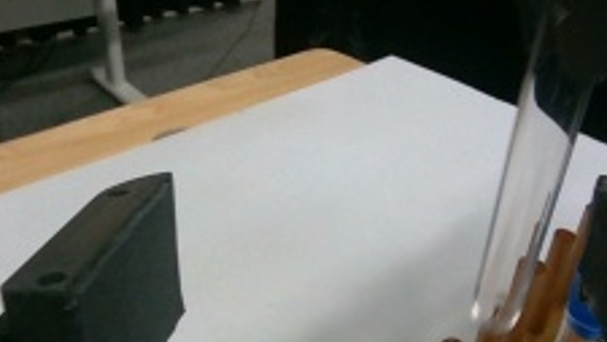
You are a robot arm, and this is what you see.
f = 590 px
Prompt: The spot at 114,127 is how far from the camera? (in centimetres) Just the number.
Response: 49.7

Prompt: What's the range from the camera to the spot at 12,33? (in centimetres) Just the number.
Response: 206.9

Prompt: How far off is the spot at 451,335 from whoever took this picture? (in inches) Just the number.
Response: 11.7

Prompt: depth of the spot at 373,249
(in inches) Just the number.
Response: 13.8

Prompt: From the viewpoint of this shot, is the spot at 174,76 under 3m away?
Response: yes

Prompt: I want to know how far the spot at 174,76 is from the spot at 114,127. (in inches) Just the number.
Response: 62.1

